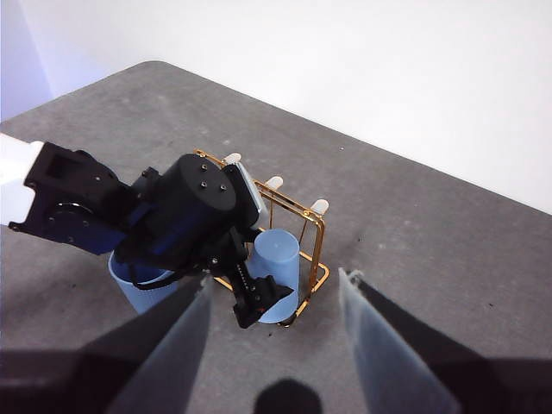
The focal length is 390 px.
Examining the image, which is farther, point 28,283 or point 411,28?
point 411,28

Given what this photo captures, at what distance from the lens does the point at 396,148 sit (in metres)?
0.866

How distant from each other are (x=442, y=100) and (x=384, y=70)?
0.415ft

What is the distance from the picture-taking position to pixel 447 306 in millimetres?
596

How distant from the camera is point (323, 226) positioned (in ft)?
1.596

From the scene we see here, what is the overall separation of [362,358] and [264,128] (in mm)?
848

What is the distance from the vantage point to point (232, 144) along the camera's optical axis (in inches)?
33.42

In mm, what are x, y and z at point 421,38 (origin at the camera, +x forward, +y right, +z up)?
(705, 250, 302)

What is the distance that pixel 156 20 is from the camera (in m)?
1.009

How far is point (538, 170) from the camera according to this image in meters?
0.728

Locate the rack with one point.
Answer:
[315, 234]

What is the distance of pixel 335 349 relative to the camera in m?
0.096

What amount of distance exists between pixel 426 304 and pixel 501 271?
15.9cm

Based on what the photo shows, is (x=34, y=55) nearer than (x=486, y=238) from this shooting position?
No

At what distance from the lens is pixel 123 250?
33.9 cm

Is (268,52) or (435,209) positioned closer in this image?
(435,209)

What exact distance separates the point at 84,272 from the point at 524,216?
2.571ft

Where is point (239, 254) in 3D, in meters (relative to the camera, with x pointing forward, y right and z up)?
(0.341, -0.038, -0.043)
